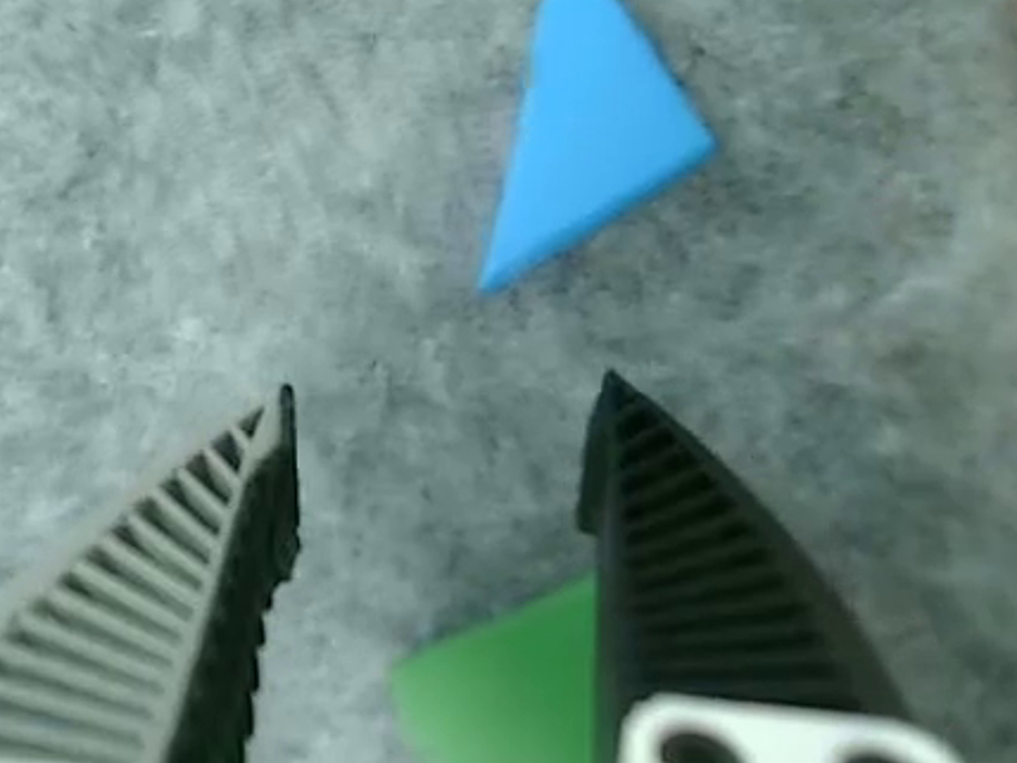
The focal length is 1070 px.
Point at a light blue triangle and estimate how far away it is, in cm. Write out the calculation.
Location: (590, 115)
Opposite edges: (518, 111), (709, 152)
Apparent size = √((709 − 518)² + (152 − 111)²) = 195 px
Actual size ≈ 2.5 cm
Distance = focal length × actual size ÷ apparent size = 1070 × 2.5 ÷ 195 = 13.7 cm
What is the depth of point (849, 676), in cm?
8.5
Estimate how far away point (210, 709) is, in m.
0.090
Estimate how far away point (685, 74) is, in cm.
14.3
